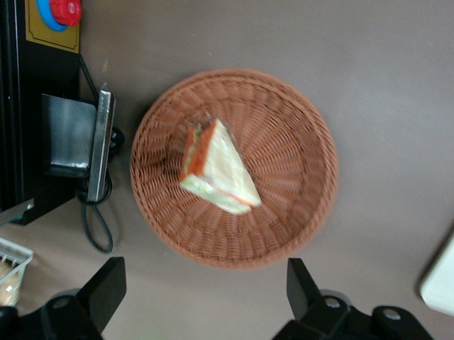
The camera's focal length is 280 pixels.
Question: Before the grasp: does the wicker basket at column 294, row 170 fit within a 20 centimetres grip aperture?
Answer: nope

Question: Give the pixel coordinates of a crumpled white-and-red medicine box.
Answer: no crumpled white-and-red medicine box in this image

